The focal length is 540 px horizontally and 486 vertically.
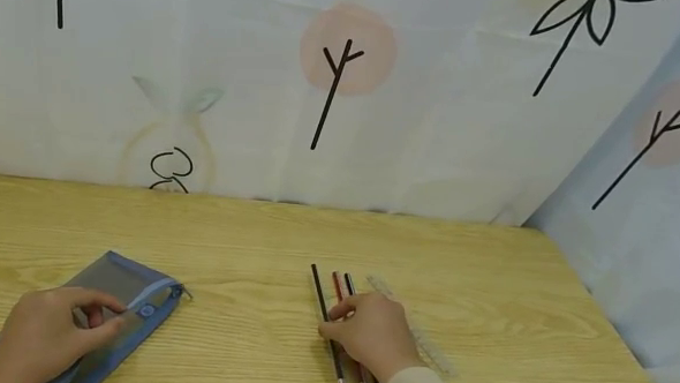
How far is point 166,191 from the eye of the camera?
0.75m

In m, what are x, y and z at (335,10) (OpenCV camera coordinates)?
(-0.007, -0.228, 0.630)

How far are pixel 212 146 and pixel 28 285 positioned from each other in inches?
12.16

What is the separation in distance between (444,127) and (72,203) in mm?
513

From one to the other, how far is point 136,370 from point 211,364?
0.08 meters

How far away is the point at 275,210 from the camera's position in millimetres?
784

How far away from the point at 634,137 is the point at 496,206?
19.4 centimetres

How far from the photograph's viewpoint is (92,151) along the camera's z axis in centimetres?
68.9

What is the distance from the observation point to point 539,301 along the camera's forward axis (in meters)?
0.78

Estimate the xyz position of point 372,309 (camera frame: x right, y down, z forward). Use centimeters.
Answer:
(3.1, 13.0, 55.2)

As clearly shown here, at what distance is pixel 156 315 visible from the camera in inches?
22.42

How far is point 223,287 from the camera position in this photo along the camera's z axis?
0.64 m

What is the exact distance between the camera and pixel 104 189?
2.381 ft

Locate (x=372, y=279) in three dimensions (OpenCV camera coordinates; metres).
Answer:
(0.040, 0.126, 0.717)

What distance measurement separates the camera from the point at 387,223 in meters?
0.83

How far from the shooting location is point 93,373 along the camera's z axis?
1.563ft

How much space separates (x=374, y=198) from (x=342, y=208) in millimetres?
50
